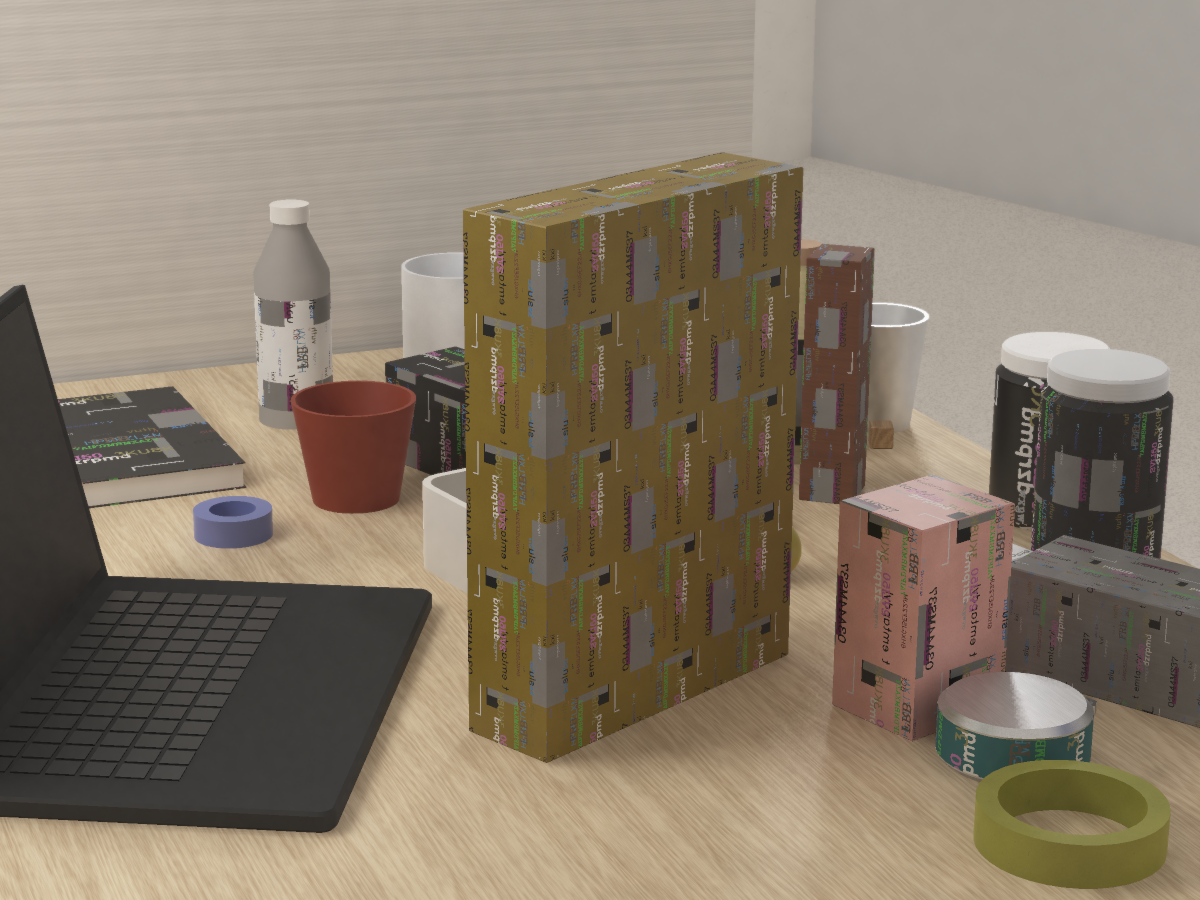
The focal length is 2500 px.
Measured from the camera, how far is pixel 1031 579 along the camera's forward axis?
1469mm

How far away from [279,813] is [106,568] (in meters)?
0.413

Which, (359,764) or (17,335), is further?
(17,335)

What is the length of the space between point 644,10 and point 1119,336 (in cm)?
270.3

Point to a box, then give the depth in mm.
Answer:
(836, 372), 1753 mm

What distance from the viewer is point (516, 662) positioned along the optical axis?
137.0 cm

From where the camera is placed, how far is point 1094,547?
150.9cm

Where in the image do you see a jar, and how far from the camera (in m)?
(1103,450), 1.581 m

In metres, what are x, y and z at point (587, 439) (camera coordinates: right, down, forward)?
(-0.007, -0.006, 1.338)

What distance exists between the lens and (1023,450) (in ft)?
5.620

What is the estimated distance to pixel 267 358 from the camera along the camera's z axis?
193.0 cm

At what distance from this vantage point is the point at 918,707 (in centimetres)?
139.7

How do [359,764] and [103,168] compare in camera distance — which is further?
[103,168]

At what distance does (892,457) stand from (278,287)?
19.08 inches

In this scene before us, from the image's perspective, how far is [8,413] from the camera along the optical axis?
1.491 metres

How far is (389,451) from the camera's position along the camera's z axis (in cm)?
174.7

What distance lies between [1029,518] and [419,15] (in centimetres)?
71.4

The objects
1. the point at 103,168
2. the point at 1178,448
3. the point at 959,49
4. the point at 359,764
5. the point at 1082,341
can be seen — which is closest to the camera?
the point at 359,764

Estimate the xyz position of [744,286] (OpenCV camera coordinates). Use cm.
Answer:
(8.2, -9.2, 140.9)
